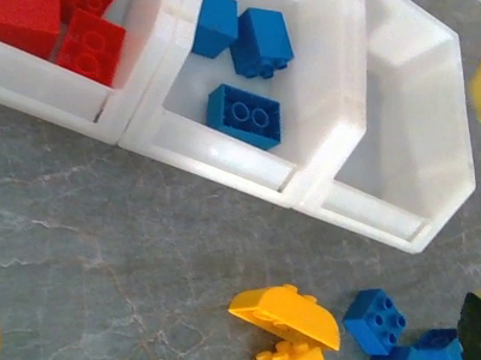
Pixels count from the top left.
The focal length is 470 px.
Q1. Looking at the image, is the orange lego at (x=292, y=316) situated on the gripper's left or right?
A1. Right.

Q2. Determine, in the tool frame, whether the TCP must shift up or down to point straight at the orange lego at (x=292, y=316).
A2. Go down.

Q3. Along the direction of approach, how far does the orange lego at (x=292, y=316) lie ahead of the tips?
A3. The orange lego at (x=292, y=316) is 0.133 m ahead.

